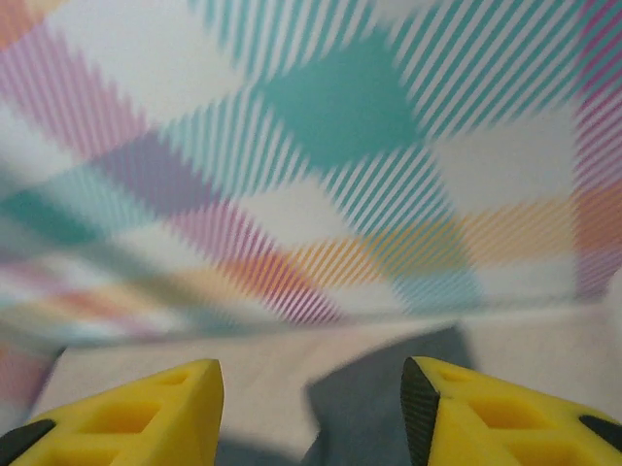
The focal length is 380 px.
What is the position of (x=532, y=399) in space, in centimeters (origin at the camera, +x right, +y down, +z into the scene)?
(4.1, 3.0, 6.9)

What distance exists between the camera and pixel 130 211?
0.369 metres

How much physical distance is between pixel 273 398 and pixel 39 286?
1.266ft

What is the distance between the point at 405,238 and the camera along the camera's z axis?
1.157 feet

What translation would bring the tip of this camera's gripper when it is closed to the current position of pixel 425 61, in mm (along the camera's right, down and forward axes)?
(65, -132, 119)

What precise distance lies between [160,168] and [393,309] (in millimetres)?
317

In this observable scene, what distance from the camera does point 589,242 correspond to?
0.326m

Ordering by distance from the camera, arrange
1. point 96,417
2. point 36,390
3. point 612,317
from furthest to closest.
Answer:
point 36,390, point 612,317, point 96,417

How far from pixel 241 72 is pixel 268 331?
413 millimetres

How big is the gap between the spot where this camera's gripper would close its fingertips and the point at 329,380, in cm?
40.4

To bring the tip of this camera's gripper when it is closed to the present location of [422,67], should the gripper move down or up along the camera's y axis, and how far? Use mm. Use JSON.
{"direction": "up", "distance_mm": 130}

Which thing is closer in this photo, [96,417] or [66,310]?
[96,417]

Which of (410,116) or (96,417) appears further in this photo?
(410,116)

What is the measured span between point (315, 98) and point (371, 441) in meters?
0.356

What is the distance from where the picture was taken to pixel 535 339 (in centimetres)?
38.5

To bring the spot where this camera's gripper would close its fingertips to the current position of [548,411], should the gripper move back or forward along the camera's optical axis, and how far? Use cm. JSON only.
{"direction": "back", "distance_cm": 2.8}

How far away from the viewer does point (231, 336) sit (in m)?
0.592

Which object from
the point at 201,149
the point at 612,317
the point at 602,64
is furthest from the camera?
the point at 612,317

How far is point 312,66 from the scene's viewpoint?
22.2 cm

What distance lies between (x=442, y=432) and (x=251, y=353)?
51.1 cm

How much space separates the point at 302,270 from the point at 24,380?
72.0cm

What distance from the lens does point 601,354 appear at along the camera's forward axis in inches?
13.86

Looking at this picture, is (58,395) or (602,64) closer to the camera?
(602,64)

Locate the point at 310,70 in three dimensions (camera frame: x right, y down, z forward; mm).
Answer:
(2, -97, 225)

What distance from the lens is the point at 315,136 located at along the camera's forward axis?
0.266m

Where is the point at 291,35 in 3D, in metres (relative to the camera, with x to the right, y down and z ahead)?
(-0.008, -0.109, 0.208)

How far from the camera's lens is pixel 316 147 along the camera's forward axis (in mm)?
274
